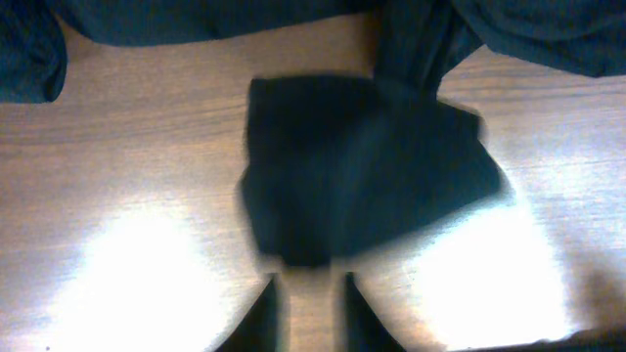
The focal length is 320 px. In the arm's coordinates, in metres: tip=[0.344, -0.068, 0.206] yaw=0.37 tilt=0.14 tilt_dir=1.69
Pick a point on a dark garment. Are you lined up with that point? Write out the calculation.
Dark garment: at (33, 55)
Spot straight below the gripper: (305, 141)
Gap right in the picture ~ -0.199 m
Gap up in the picture ~ 0.073 m
Picture right, in the arm's axes = (cos(yaw), sin(yaw)) = (cos(0.37), sin(0.37)) = (0.932, 0.362)
Picture up, in the arm's axes = (-sin(yaw), cos(yaw)) = (-0.362, 0.932)
Move = gap right * picture right + gap up * picture up = -0.199 * (0.932, 0.362) + 0.073 * (-0.362, 0.932) = (-0.212, -0.004) m
Goal = tip + move = (0.344, -0.068) + (-0.212, -0.004) = (0.132, -0.072) m
Length of the move = sqrt((-0.212)**2 + (-0.004)**2) = 0.212 m
Lined up (within 0.02 m)? 0.212 >= 0.02, so no
